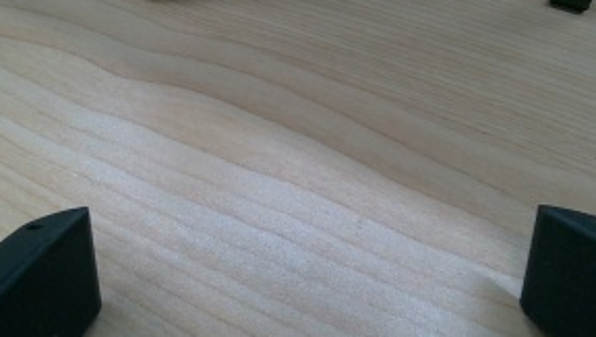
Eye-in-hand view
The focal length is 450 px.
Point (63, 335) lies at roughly 6.4 centimetres from the camera.
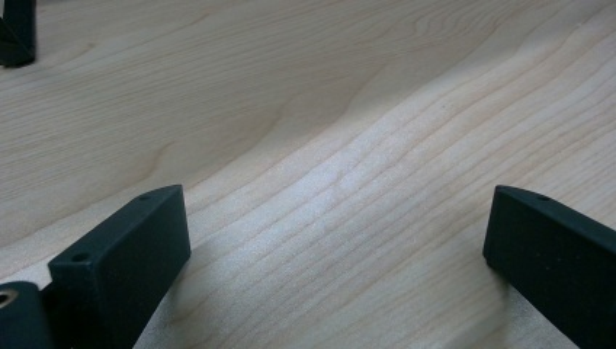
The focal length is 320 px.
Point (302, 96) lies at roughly 18.2 centimetres from the camera.
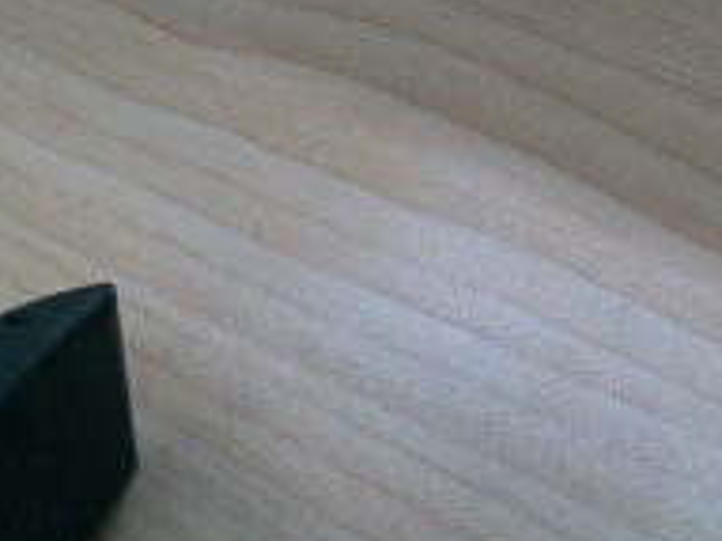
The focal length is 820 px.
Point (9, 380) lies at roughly 6.3 centimetres from the camera.
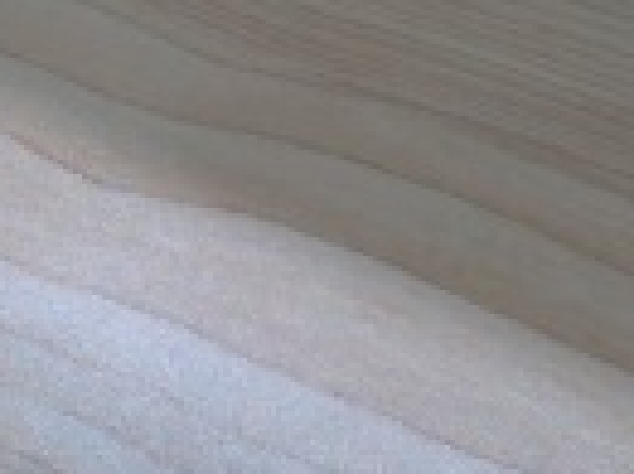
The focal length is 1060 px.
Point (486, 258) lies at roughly 11.5 centimetres from the camera.
